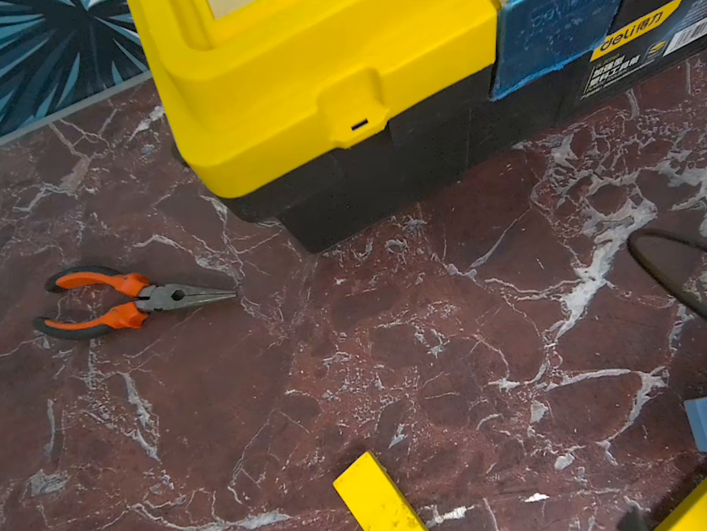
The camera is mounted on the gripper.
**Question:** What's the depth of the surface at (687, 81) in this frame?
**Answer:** That's 32.9 centimeters.

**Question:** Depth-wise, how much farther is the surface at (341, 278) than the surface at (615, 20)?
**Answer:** The gap is 10.9 centimeters.

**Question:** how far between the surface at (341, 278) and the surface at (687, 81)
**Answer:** About 28.8 centimeters, straight-line.

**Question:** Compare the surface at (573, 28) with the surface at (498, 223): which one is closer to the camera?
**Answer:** The surface at (573, 28) is closer to the camera.

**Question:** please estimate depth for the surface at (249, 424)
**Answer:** Around 31.8 centimeters.

